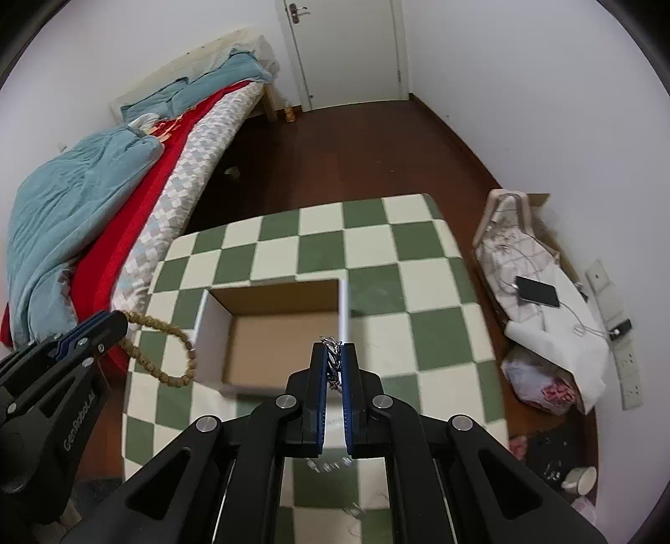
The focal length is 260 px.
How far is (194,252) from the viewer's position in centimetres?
44.6

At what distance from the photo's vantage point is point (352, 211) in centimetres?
43.2

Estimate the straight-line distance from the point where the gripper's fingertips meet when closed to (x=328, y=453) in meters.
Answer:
0.188

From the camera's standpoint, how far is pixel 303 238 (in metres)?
0.415

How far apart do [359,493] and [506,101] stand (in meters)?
1.248

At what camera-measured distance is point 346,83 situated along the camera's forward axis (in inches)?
64.47

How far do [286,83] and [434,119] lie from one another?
1198 millimetres

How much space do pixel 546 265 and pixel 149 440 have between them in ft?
3.267

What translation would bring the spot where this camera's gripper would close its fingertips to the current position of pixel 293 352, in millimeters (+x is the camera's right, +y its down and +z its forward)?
(-51, 48, 184)

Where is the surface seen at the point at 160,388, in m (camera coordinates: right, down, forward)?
(-0.264, 0.160, 0.306)

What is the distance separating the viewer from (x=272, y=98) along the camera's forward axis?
168.8 cm

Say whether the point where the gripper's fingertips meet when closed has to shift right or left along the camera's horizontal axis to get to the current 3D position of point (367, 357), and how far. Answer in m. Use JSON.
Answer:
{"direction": "right", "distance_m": 0.040}

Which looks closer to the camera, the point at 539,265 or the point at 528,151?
the point at 539,265

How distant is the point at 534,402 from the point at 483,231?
51.2 centimetres

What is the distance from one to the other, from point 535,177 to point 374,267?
82.4cm

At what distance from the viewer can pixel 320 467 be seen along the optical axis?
9.18 inches

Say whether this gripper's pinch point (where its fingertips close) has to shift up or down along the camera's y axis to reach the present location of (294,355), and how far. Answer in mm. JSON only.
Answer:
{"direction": "down", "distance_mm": 52}

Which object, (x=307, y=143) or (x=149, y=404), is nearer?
(x=149, y=404)

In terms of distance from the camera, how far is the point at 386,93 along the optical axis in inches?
67.47

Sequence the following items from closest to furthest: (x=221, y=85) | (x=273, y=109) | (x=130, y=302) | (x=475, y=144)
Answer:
(x=130, y=302) → (x=475, y=144) → (x=221, y=85) → (x=273, y=109)

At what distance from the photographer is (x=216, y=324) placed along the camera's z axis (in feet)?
1.022

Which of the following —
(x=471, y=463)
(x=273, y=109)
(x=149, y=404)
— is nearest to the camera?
(x=471, y=463)

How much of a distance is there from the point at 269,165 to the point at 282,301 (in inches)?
52.94

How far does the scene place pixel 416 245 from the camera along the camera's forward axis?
0.373 m

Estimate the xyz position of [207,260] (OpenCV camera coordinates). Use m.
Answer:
(-0.230, -0.044, 0.429)

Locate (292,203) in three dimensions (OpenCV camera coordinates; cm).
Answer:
(-19.2, -38.1, 115.8)
